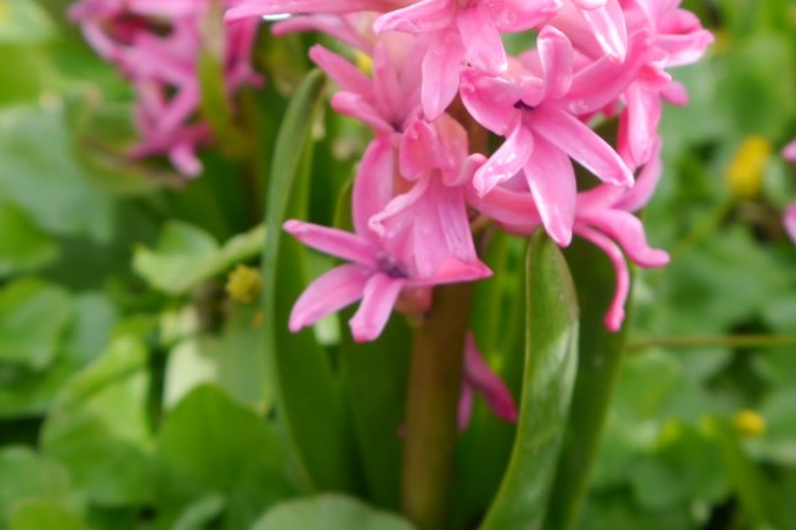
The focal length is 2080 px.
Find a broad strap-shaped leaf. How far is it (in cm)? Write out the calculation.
Location: (281, 291)
Edges: (305, 76), (319, 489)
Span in the image = √((319 - 305)² + (489 - 76)²) = 413 px
True span ≈ 7.5 cm
Distance = focal length · true span / span in the image = 2080 · 7.5 / 413 = 37.8 cm
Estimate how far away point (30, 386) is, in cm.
46.5
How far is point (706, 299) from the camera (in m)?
0.495
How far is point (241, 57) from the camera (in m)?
0.429
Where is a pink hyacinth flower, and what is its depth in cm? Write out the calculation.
Location: (540, 136)
Edges: (517, 76), (571, 241)
Span in the image = √((571 - 517)² + (241 - 76)²) = 174 px
True span ≈ 2.6 cm
Distance = focal length · true span / span in the image = 2080 · 2.6 / 174 = 31.1 cm
